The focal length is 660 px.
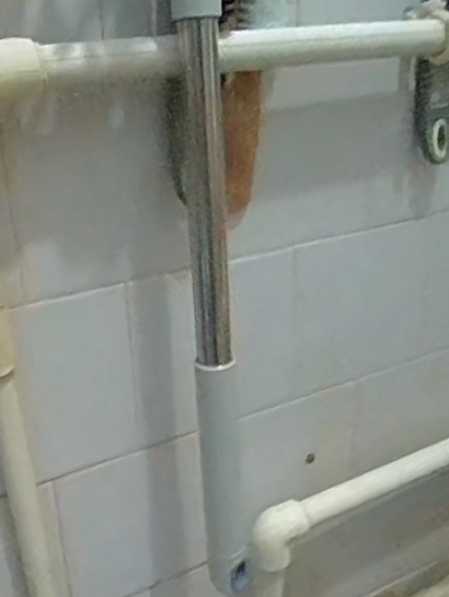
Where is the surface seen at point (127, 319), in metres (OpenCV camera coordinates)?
(-0.075, 0.016, 0.502)

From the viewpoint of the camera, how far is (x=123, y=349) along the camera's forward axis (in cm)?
51.0

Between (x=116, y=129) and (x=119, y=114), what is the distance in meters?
0.011

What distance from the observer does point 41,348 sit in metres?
0.469

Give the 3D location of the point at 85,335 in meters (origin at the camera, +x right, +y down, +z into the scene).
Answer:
(-0.104, 0.027, 0.487)

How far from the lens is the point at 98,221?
1.522 ft

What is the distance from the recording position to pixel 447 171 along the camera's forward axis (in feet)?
3.586

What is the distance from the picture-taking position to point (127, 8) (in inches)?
16.45

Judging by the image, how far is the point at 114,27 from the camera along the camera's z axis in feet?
1.372

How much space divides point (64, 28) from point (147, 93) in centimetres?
6.6

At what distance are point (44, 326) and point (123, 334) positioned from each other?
2.58 inches

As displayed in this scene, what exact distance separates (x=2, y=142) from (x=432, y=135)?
362 millimetres

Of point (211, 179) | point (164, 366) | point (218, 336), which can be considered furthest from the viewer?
point (164, 366)

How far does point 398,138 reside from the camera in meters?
0.583

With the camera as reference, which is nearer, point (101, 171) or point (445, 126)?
point (101, 171)

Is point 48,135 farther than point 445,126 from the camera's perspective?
No

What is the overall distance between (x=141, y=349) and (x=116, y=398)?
4.4 centimetres

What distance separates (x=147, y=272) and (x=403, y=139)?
0.859ft

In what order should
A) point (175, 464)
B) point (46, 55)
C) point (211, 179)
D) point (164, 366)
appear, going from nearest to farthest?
point (46, 55) → point (211, 179) → point (164, 366) → point (175, 464)

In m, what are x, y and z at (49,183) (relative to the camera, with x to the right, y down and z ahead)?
(-0.118, -0.078, 0.437)

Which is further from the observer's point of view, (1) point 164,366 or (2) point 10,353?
(1) point 164,366

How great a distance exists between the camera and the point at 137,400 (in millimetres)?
529

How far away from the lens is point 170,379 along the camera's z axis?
538mm
